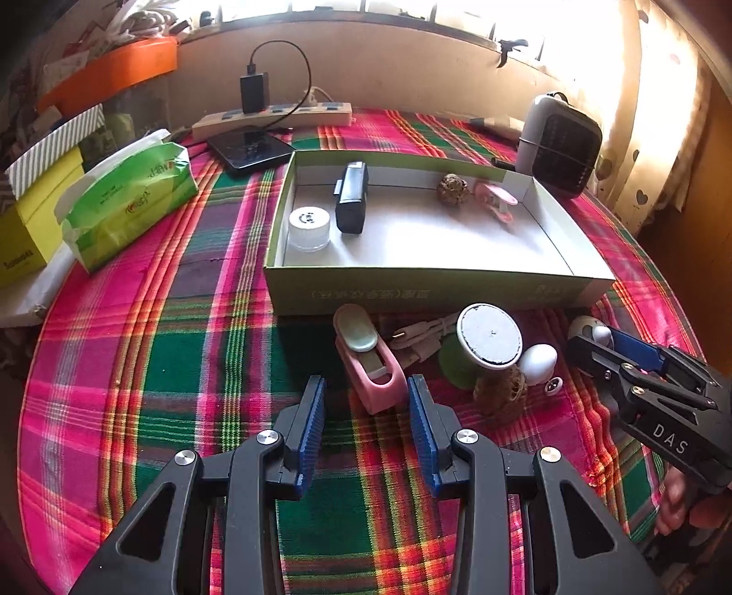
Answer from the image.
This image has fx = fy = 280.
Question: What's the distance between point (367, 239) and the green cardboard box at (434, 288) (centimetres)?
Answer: Somewhere around 7.3 cm.

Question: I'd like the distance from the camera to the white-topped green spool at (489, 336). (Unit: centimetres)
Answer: 11.7 cm from the camera.

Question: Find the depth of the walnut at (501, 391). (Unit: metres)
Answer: Maybe 0.111 m.

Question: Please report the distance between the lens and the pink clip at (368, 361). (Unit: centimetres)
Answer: That's 11.9 cm.

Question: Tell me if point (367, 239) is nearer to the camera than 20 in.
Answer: Yes

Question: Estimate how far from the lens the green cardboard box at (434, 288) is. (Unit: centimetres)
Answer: The camera is 14.0 cm from the green cardboard box at (434, 288).

